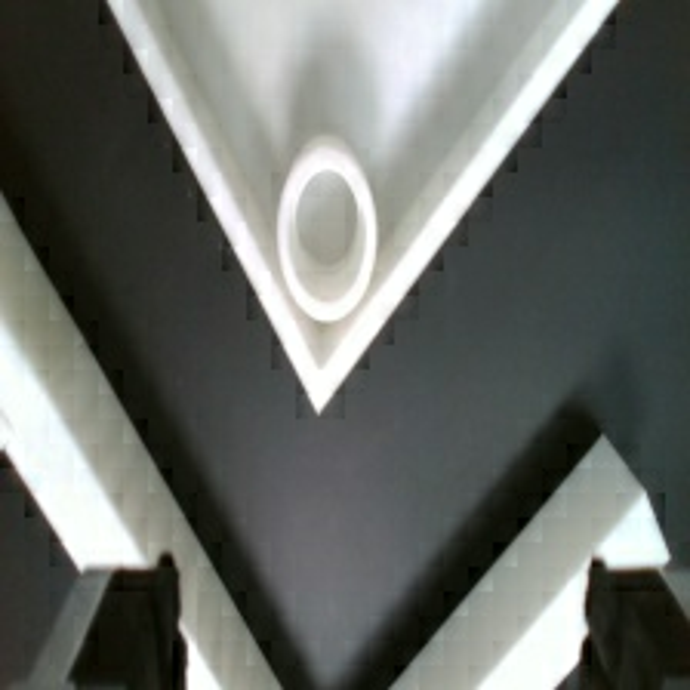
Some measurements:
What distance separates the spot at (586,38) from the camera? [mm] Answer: 156
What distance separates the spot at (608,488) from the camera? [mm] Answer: 193
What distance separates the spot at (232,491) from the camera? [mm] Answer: 201
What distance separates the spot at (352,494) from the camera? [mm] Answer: 204
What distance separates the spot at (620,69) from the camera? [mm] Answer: 183
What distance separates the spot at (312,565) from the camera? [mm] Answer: 209
